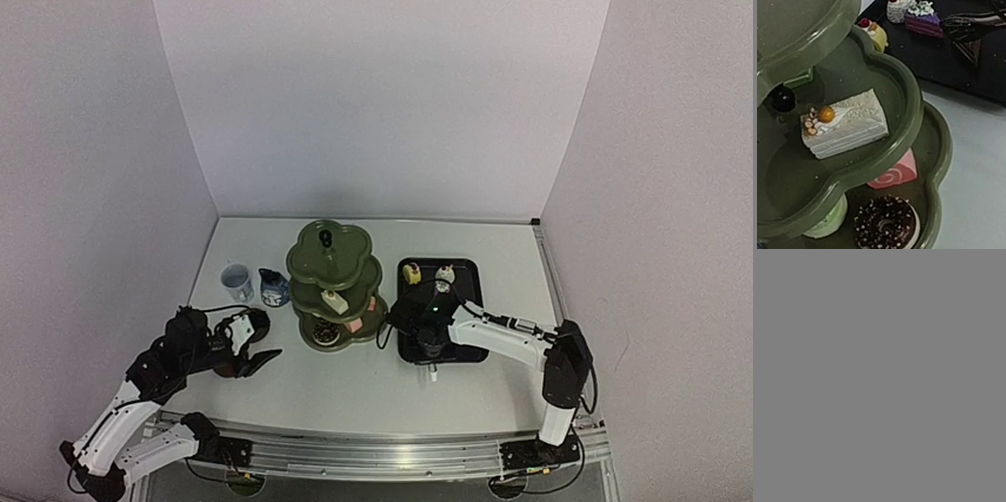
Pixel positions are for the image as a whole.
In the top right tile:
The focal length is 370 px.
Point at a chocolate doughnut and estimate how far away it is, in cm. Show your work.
Location: (886, 225)
Endpoints: (854, 231), (921, 226)
Span in the image = √((921 - 854)² + (231 - 226)²) = 67 px
Real span ≈ 7.0 cm
Distance from the camera = focal length · real span / span in the image = 370 · 7.0 / 67 = 38.7 cm
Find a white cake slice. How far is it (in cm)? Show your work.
Location: (845, 123)
Endpoints: (803, 139), (883, 111)
Span in the image = √((883 - 803)² + (139 - 111)²) = 85 px
Real span ≈ 6.7 cm
Distance from the camera = focal length · real span / span in the image = 370 · 6.7 / 85 = 29.2 cm
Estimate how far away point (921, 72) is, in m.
0.53
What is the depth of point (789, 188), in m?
0.29
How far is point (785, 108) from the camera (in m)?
0.32
